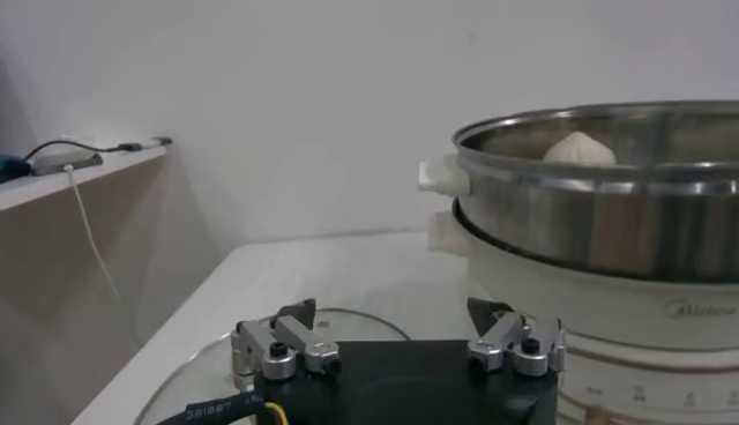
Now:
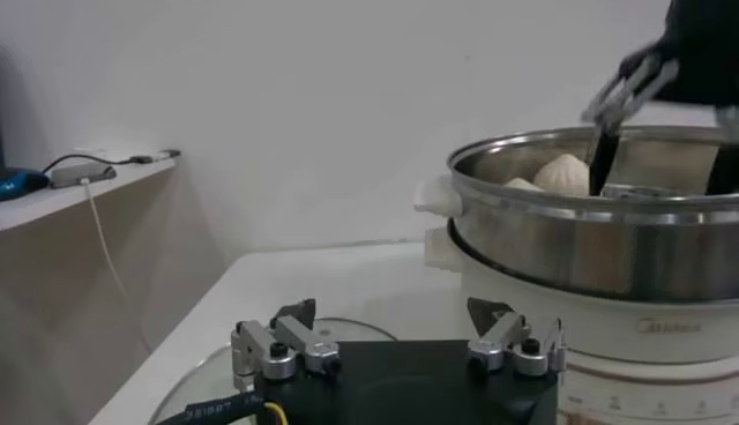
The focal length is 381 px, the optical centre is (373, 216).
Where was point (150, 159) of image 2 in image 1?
[140, 147]
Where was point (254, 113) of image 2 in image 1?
[247, 98]
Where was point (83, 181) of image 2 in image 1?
[67, 168]
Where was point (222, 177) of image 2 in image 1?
[215, 165]
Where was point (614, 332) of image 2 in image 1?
[638, 316]
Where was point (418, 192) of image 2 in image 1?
[422, 170]
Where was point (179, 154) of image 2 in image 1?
[171, 141]
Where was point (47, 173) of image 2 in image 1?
[29, 160]
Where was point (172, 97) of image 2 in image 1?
[162, 82]
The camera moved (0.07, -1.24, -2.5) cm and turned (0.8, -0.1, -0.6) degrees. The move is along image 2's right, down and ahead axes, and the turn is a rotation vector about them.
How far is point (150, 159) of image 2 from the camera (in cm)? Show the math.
Match in image 1: (140, 147)
Lens distortion: small
With the camera's turn undone = (140, 147) rotated by (-0.8, 0.1, 0.6) degrees = (142, 150)
Shift in y = 150 - 159 = -9 px, too small to triangulate
Depth ~ 66.7 cm
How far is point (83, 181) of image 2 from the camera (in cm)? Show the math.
Match in image 1: (67, 168)
Lens distortion: small
With the camera's turn undone = (67, 168) rotated by (-0.8, 0.1, 0.6) degrees = (69, 170)
Shift in x = 69 - 83 = -14 px
Pixels from centre = 69 - 373 = -304 px
Depth = (focal length * move right - pixels from centre * move ahead) / shift = (381 * 0.07 - (-304) * (-2.5)) / (-14) = (26.67 - 760) / (-14) = -733.33 / (-14) = 52.4 cm
